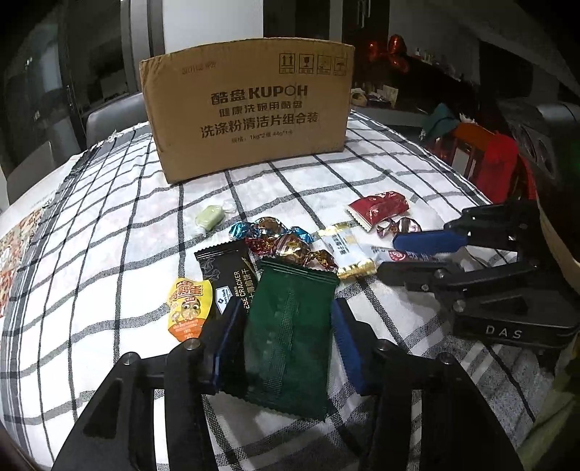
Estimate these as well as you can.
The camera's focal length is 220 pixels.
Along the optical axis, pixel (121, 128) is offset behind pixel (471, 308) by 0.41 m.
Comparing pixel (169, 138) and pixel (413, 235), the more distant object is pixel (169, 138).
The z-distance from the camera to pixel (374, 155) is 0.28 m.
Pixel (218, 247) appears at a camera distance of 0.16 m.
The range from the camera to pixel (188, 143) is 0.20 m.
